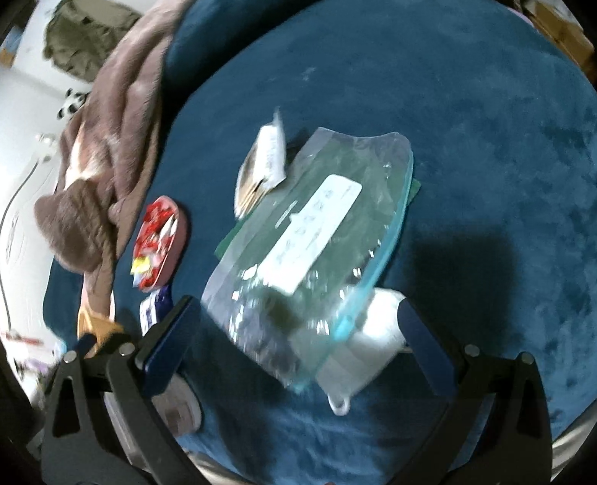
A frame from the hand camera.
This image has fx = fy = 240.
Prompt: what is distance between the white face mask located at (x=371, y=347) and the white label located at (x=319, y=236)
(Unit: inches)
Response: 3.3 inches

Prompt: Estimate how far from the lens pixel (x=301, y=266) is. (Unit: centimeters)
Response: 15.5 centimeters

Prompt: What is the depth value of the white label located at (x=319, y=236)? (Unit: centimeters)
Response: 16.0 centimeters

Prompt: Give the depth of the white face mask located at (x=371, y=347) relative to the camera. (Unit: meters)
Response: 0.140 meters

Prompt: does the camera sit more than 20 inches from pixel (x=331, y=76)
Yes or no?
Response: no

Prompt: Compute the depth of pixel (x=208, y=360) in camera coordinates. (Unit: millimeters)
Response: 239 millimeters

